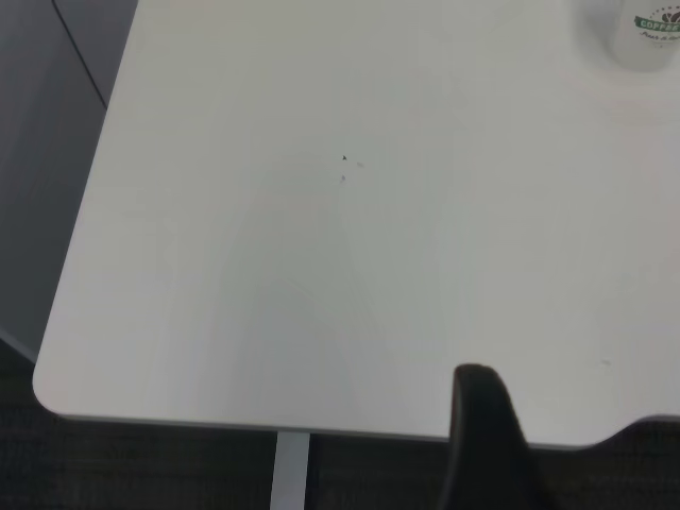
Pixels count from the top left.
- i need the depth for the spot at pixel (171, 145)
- 572 mm.
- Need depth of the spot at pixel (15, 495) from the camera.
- 1168 mm.
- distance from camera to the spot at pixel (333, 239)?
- 527 mm.
